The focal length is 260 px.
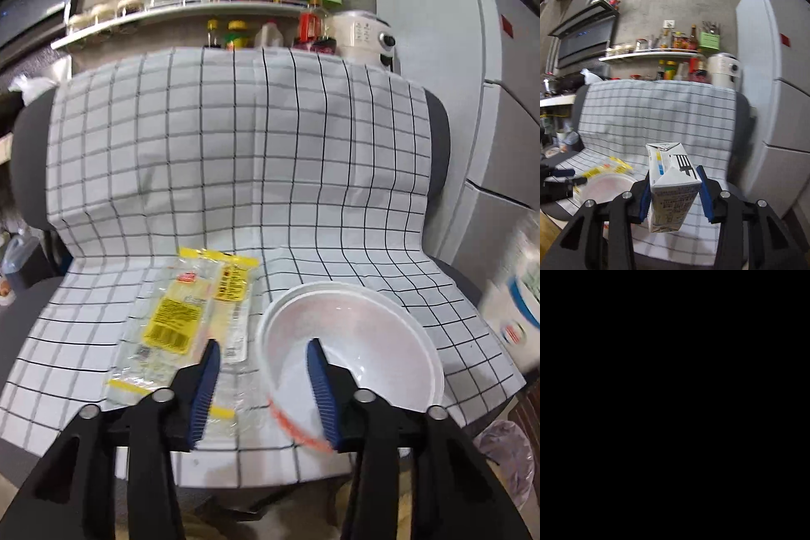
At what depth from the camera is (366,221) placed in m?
0.428

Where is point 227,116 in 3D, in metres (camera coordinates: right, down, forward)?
(-0.060, -0.221, 0.316)

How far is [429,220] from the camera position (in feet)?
1.948

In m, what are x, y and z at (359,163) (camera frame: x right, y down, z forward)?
(0.153, -0.184, 0.394)

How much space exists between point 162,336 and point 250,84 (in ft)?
1.174

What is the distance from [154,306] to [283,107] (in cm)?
33.1

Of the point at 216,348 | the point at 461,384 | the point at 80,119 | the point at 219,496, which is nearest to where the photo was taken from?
the point at 216,348

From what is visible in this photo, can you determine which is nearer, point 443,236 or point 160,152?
point 160,152

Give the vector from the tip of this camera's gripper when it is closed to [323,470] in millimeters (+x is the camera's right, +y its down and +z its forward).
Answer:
(49, 120, 28)

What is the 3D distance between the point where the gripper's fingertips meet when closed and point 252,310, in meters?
0.168

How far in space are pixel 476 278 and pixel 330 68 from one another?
584 millimetres

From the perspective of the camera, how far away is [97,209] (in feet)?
1.066

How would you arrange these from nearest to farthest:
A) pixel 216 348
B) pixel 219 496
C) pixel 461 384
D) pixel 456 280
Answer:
1. pixel 216 348
2. pixel 219 496
3. pixel 461 384
4. pixel 456 280

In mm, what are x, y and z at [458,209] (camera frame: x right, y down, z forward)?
(465, -157, 495)

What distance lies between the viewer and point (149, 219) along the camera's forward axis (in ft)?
1.196

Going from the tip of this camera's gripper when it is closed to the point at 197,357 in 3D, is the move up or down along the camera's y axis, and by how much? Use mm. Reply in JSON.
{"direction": "down", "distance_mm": 43}

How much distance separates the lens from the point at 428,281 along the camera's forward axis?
1.241 ft

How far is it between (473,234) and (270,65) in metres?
0.594

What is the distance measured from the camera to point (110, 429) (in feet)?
0.189

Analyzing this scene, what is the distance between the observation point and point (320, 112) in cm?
34.8

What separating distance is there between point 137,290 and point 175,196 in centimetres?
15.0

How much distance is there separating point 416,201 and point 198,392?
50.6 cm

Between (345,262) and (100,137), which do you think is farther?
(345,262)

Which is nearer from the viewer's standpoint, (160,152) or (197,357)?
(197,357)

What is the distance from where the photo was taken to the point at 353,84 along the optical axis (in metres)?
0.342

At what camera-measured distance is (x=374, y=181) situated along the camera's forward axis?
1.325 feet

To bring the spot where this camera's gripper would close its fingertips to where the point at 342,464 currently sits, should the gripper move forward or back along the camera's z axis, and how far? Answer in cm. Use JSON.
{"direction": "forward", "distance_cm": 3.2}
